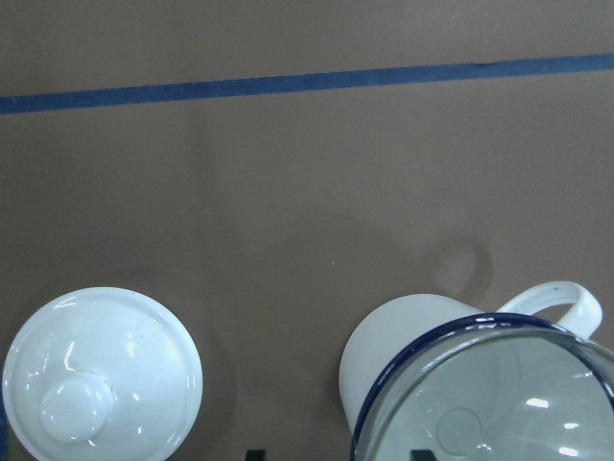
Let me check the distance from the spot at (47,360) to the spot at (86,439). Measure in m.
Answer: approx 0.047 m
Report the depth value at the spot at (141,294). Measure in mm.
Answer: The camera is 249 mm from the spot at (141,294).
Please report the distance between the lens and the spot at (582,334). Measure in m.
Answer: The depth is 0.194 m.
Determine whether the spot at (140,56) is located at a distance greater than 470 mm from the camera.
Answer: nope
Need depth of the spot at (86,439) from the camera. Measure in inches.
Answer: I'd say 8.4 in.
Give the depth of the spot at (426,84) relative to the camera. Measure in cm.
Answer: The depth is 25.9 cm.
